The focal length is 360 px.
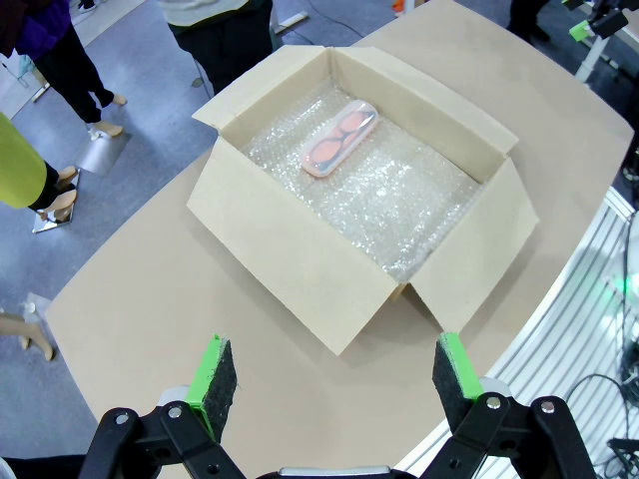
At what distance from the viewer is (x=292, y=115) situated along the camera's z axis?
0.611 m

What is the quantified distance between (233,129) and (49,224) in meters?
1.791

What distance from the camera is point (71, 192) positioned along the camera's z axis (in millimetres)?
1691

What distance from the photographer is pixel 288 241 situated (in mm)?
478

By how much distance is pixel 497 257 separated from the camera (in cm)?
46.6

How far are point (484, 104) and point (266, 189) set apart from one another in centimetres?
46.4

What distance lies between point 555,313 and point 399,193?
0.417m

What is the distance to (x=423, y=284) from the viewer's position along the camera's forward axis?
414mm

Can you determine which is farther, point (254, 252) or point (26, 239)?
point (26, 239)

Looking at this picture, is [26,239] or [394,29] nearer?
[394,29]

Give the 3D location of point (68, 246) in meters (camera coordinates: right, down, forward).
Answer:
(-1.353, 0.010, 1.627)

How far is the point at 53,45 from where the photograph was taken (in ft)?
3.778

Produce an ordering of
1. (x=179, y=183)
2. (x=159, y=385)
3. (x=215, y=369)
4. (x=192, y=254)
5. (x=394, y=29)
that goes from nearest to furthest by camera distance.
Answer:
1. (x=215, y=369)
2. (x=159, y=385)
3. (x=192, y=254)
4. (x=179, y=183)
5. (x=394, y=29)

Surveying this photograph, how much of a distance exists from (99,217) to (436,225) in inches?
69.44

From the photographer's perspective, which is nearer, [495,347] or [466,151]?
[495,347]

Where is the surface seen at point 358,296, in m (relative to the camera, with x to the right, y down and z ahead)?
(0.049, 0.063, 0.438)

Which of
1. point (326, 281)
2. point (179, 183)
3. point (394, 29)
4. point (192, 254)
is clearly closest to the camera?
point (326, 281)

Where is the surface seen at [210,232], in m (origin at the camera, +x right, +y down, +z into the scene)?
(-0.179, -0.022, 0.575)

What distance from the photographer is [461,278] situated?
0.439m

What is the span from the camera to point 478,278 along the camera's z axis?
1.490ft

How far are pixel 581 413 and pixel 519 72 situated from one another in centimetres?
73.6

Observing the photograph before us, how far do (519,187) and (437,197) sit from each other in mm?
134

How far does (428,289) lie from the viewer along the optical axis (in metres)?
0.418
